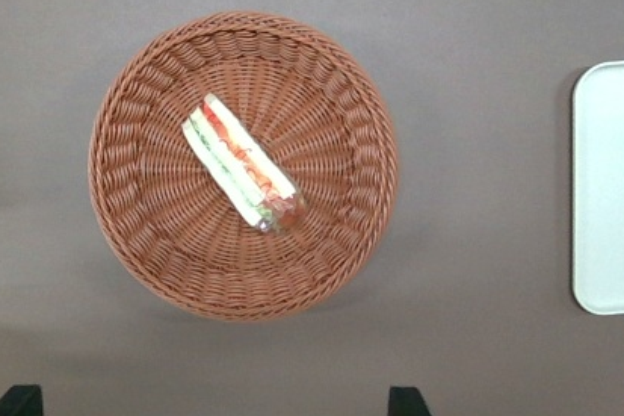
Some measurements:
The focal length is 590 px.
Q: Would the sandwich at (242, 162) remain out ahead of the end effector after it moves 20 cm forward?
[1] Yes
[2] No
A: 1
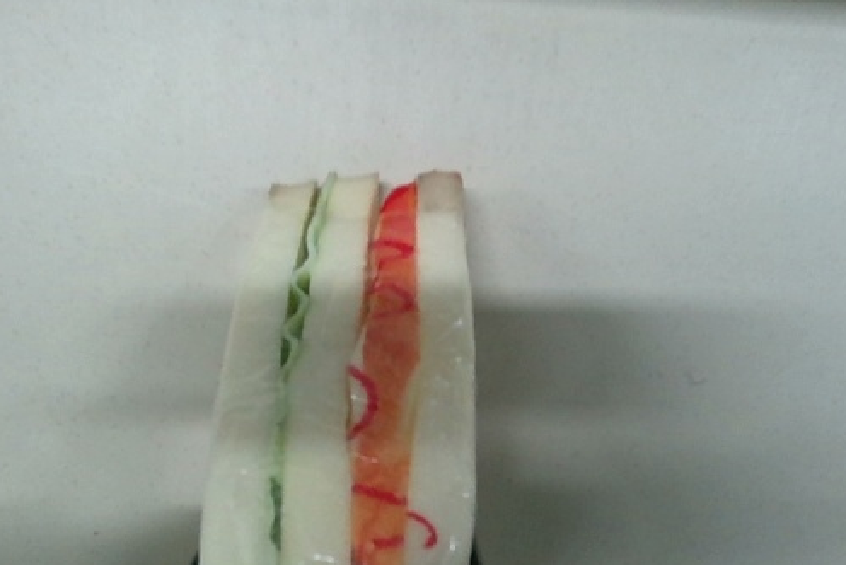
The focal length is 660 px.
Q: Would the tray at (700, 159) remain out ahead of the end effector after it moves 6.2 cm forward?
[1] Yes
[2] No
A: 2
